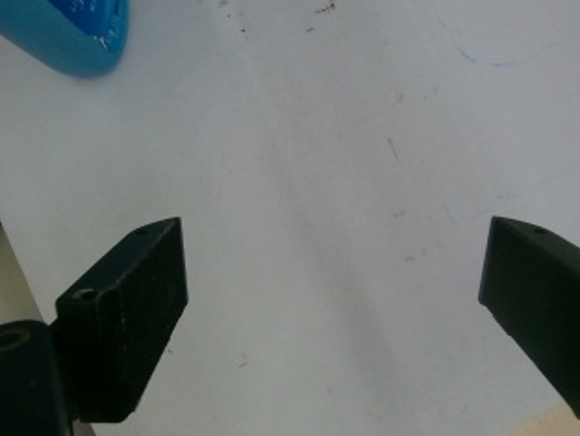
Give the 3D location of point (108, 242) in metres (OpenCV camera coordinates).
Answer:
(-0.110, 0.015, 0.244)

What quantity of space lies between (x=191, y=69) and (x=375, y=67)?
0.366 feet

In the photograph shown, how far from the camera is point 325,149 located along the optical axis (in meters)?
0.240

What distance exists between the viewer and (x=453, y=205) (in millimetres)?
236

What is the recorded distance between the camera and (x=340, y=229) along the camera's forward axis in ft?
0.779

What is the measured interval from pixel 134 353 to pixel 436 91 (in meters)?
0.227

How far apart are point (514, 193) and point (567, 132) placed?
0.049 meters

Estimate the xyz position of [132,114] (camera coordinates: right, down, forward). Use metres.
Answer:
(-0.096, -0.063, 0.247)

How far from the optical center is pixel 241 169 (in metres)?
0.242

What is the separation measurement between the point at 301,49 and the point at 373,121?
0.062m

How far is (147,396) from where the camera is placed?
0.238 metres

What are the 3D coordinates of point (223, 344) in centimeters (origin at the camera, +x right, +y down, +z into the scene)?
(-3.9, 7.4, 23.7)

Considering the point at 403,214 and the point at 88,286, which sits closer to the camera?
the point at 88,286

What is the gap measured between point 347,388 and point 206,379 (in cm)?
8.3

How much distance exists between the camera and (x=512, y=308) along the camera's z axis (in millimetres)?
90

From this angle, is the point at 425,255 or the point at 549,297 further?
the point at 425,255

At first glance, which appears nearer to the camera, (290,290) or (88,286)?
(88,286)

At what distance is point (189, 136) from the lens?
0.244 meters

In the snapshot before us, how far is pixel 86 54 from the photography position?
0.222 meters

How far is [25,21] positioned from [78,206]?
4.05 inches

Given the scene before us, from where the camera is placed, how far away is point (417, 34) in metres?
0.242
